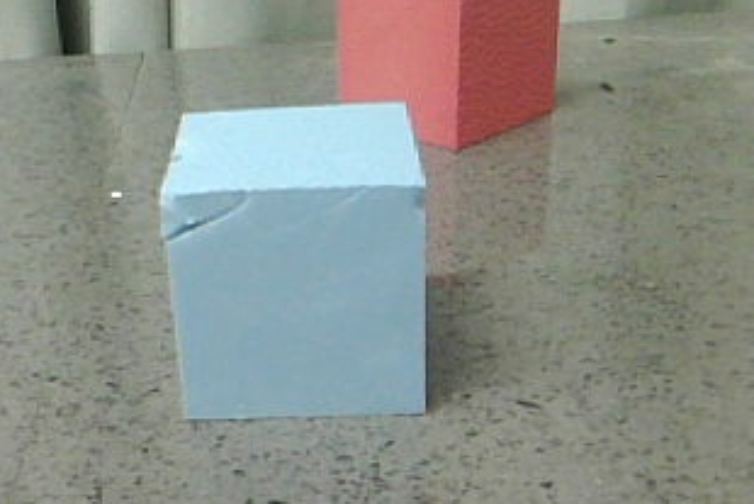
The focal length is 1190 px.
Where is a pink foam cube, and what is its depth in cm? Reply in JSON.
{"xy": [448, 30], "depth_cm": 43.7}
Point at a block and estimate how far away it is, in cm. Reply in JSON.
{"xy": [293, 208], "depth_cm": 27.2}
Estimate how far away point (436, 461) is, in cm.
27.3
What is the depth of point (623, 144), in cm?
44.4
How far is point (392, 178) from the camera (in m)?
0.271
